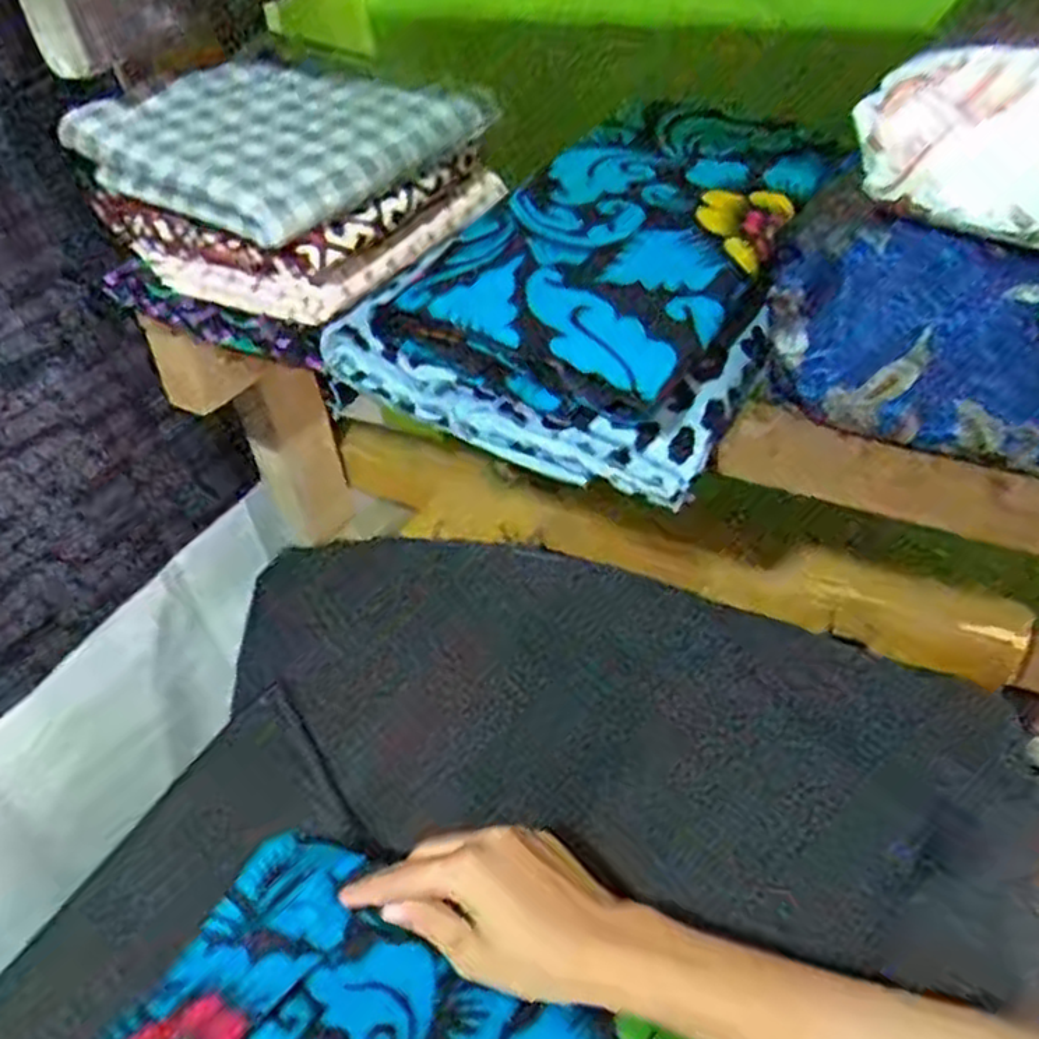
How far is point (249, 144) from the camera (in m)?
0.526
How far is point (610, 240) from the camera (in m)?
0.483
